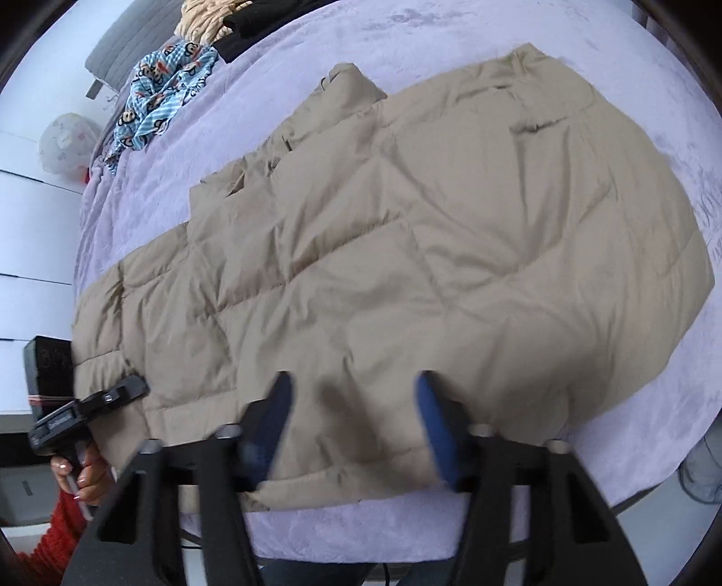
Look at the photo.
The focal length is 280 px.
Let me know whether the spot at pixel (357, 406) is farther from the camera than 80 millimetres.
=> Yes
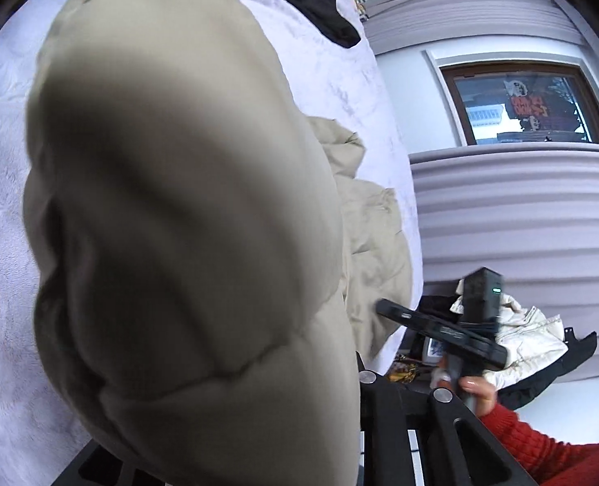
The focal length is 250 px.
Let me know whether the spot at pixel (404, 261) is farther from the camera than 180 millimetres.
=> Yes
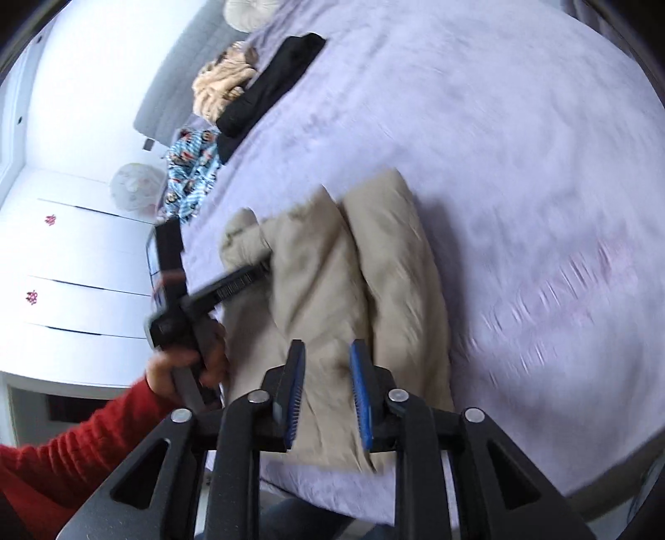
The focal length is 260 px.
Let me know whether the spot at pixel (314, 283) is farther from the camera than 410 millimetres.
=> No
